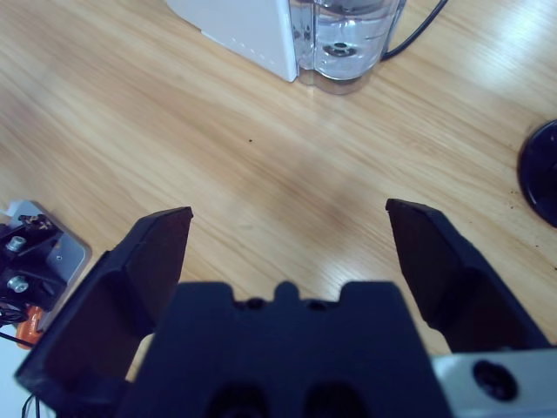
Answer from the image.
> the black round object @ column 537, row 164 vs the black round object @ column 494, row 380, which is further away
black round object @ column 537, row 164
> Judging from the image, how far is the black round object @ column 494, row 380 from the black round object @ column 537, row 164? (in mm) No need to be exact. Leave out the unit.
282
